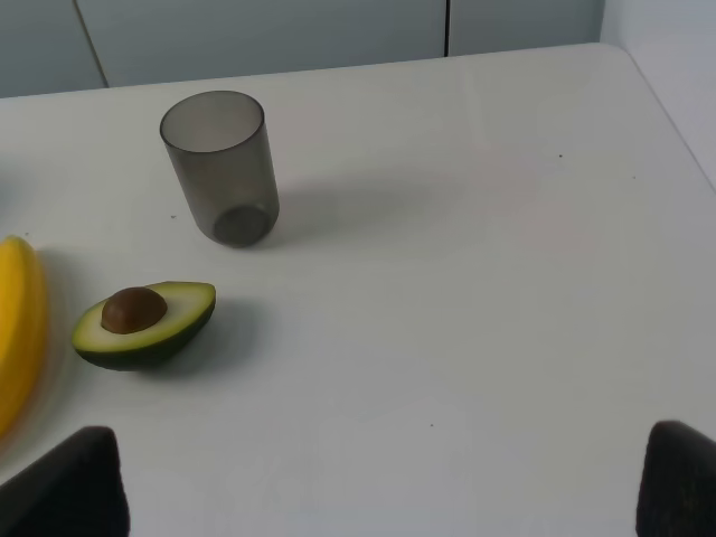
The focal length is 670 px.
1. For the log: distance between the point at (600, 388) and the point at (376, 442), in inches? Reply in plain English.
approx 5.4 inches
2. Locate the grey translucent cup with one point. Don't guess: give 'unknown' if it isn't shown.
(220, 168)
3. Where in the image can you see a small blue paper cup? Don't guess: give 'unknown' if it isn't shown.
unknown
